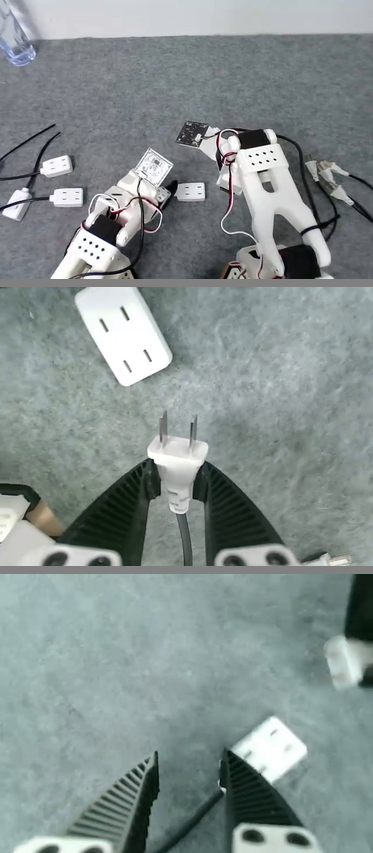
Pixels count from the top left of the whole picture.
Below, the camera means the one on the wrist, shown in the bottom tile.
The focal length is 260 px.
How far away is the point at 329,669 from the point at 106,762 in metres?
0.182

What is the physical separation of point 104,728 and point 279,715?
133mm

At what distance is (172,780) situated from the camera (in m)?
0.182

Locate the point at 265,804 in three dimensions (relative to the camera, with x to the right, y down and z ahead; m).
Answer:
(0.028, 0.032, 0.093)

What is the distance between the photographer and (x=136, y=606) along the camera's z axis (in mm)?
259

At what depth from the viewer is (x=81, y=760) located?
0.196 m

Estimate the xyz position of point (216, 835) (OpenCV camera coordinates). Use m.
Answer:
(0.019, 0.076, 0.164)

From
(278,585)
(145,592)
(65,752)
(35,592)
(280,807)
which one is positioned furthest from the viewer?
(35,592)

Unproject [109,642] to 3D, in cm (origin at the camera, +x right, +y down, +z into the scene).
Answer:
(-7.1, -6.7, 24.4)

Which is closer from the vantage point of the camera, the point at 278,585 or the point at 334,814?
the point at 334,814

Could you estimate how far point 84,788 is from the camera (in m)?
0.187

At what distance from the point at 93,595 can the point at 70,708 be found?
133 millimetres

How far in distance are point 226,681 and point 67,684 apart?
0.137 metres

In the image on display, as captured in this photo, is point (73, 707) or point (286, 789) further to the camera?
point (73, 707)

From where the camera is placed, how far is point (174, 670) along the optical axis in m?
0.220

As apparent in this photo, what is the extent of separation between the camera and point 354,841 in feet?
0.503

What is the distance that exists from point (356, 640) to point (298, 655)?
0.242 ft

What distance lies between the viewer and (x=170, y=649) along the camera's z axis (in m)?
0.230

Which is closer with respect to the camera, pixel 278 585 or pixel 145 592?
pixel 278 585

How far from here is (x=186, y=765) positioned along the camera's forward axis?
18.5cm

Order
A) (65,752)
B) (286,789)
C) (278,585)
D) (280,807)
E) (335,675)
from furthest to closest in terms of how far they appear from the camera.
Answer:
(278,585) → (65,752) → (286,789) → (335,675) → (280,807)

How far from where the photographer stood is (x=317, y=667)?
8.08 inches

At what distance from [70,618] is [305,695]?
23.1cm
